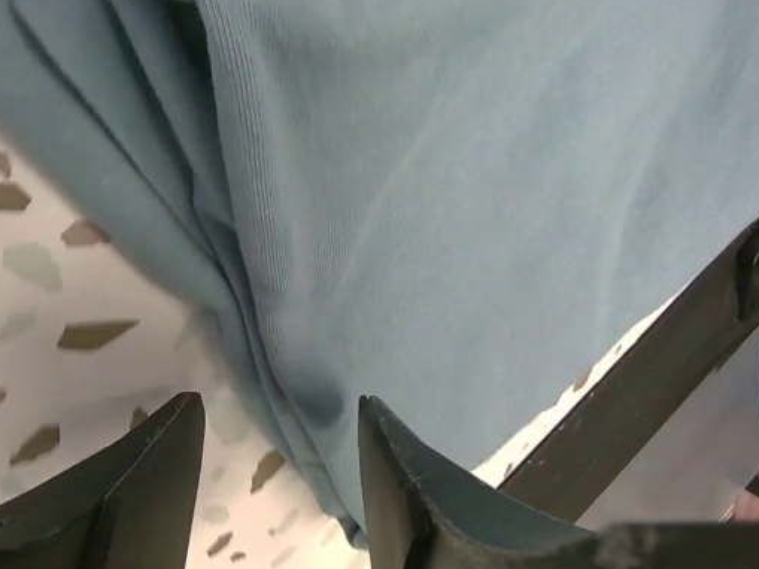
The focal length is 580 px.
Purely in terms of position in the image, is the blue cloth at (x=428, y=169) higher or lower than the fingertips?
higher

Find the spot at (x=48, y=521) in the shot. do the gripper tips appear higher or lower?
higher

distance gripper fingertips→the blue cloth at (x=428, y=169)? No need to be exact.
3 in

